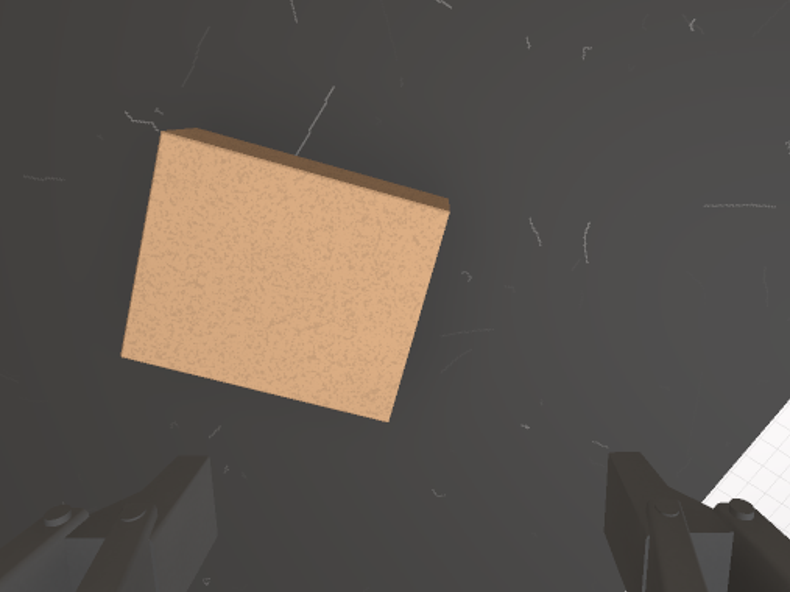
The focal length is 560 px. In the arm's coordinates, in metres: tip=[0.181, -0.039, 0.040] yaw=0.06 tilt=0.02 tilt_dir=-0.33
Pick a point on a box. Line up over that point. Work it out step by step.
Box: at (281, 273)
Where the gripper would land: (423, 314)
Offset right in the image ≈ -0.054 m
Offset up in the image ≈ 0.030 m
Image right, in the arm's axes = (cos(yaw), sin(yaw)) = (cos(0.06), sin(0.06)) = (0.998, 0.060)
Image up, in the arm's axes = (-sin(yaw), cos(yaw)) = (-0.060, 0.998)
Move = offset right * image right + offset up * image up = -0.054 * (0.998, 0.060) + 0.030 * (-0.060, 0.998) = (-0.056, 0.027) m
Target = tip + move = (0.181, -0.039) + (-0.056, 0.027) = (0.125, -0.012) m
Length of the move = sqrt((-0.056)^2 + 0.027^2) = 0.062 m
Lined up to begin with (within 0.02 m)? 0.062 >= 0.02, so no
